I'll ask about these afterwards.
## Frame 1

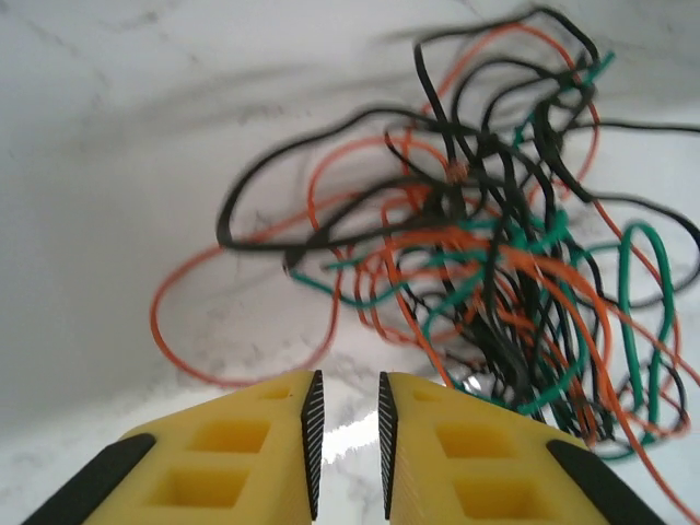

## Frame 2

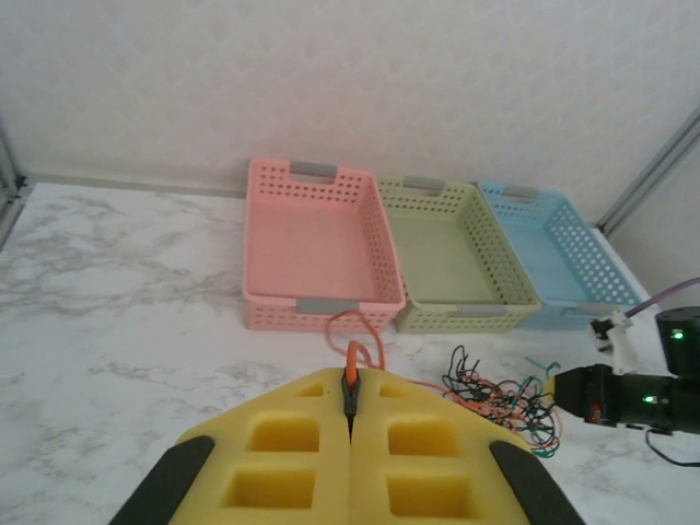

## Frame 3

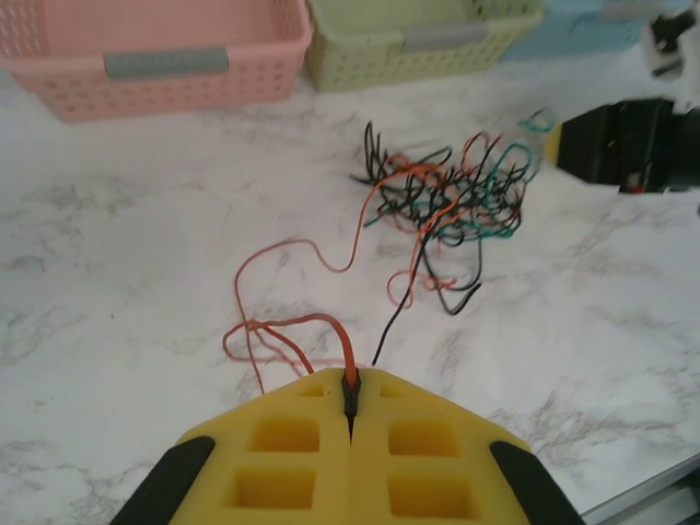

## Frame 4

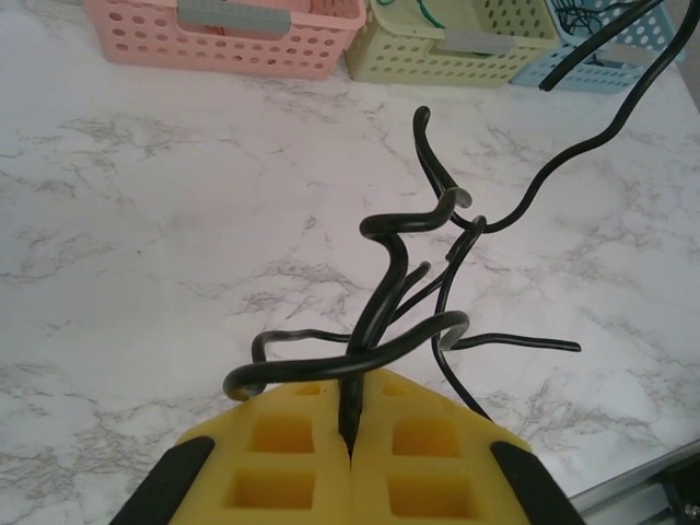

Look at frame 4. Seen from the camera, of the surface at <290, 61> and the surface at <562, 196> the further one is the surface at <562, 196>.
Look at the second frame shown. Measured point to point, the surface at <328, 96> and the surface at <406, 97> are one hundred twenty-six millimetres apart.
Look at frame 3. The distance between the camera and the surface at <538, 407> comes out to three hundred sixty-nine millimetres.
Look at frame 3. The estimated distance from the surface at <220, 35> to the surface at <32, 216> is two hundred twenty-three millimetres.
